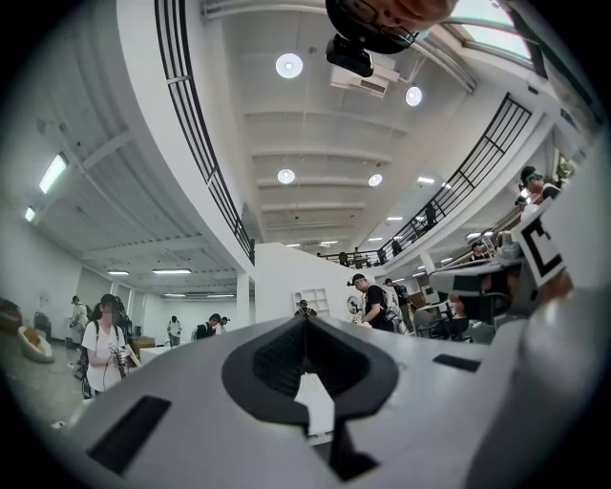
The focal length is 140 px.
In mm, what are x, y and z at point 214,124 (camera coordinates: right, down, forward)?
(-1921, -2524, 2210)

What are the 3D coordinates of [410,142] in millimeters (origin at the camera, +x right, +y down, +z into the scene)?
(4210, -4105, 4350)

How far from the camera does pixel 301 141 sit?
4.571m

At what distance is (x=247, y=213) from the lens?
5.928 metres

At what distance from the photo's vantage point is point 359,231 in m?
9.490

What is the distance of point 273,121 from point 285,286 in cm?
534.4

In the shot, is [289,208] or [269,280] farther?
[289,208]

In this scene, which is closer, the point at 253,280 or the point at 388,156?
the point at 253,280

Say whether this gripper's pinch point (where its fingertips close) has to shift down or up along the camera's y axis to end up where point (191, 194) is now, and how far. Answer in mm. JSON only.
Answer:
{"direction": "up", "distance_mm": 636}

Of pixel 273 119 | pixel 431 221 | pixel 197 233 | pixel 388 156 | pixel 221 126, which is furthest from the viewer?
pixel 388 156

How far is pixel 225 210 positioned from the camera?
9.472 feet

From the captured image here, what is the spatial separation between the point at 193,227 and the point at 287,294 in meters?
3.196

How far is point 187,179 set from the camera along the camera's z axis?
128.9cm

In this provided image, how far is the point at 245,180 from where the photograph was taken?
423.7 centimetres

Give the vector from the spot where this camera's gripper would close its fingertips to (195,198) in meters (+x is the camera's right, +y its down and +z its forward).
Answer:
(-1.355, -0.617, 1.358)

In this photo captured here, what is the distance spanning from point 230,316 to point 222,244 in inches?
193.40

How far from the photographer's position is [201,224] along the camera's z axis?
172.5cm

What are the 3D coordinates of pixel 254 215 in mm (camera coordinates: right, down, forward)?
(-2086, -1180, 5633)

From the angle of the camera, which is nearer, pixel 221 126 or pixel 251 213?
pixel 221 126

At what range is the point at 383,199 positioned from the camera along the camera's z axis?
680.0 centimetres

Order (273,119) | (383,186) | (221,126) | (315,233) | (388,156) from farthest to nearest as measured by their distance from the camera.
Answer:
(315,233) > (383,186) > (388,156) > (273,119) > (221,126)

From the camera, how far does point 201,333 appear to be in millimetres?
2260

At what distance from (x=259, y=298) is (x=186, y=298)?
170.57 inches

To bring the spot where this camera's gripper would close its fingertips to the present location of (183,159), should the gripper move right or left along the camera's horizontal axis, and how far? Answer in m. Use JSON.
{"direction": "left", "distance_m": 1.365}

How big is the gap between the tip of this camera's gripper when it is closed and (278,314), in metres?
4.480

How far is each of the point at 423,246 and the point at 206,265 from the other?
24.310 ft

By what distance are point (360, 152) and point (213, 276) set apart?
7.087m
